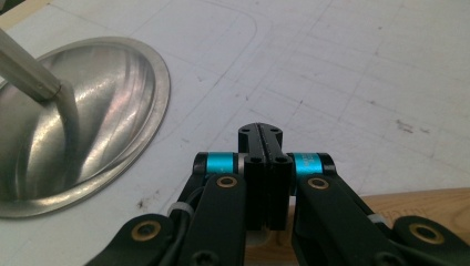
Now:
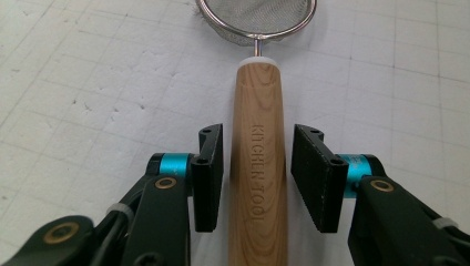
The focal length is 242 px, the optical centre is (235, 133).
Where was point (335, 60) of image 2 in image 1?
out of view
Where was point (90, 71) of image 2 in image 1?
hidden
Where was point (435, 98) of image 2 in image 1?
out of view
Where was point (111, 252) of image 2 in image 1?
on the gripper
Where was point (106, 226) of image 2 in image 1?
on the gripper
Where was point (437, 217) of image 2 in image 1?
on the gripper
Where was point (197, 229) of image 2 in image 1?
on the gripper
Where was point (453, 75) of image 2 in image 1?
out of view
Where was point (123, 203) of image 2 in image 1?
on the gripper
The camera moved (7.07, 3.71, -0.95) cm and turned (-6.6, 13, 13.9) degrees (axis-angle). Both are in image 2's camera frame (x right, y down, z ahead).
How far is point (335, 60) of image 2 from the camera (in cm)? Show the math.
Match in image 1: out of view, so can't triangulate
Estimated depth ~ 13.9 cm
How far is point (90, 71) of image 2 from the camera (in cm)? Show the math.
Match in image 1: hidden, so can't triangulate
Estimated depth ~ 14.1 cm
